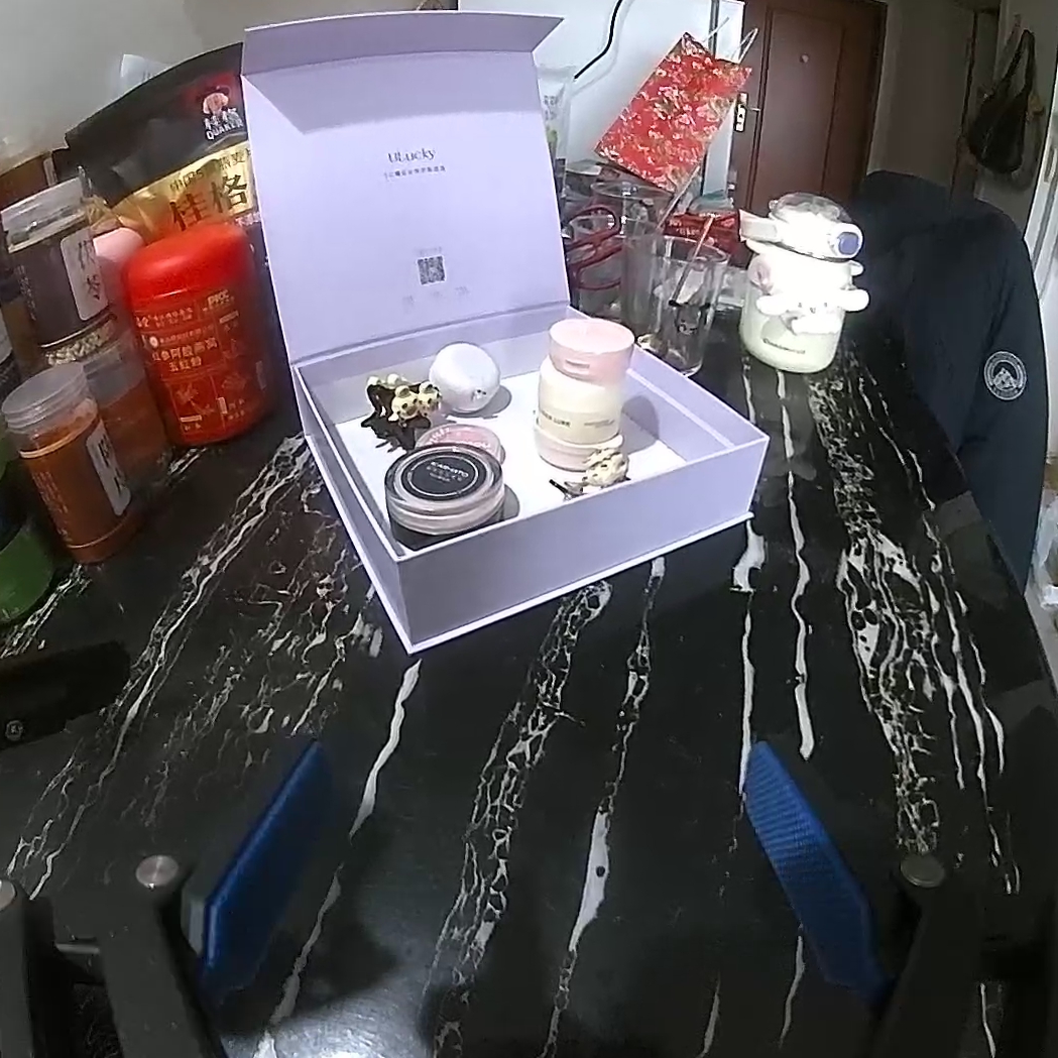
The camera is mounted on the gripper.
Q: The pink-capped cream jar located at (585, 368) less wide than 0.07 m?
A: Yep.
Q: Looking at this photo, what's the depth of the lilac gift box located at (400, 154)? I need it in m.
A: ~0.359 m.
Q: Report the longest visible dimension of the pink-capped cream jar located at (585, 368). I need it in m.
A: ~0.096 m.
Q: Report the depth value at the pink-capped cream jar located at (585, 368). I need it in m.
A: ~0.340 m.
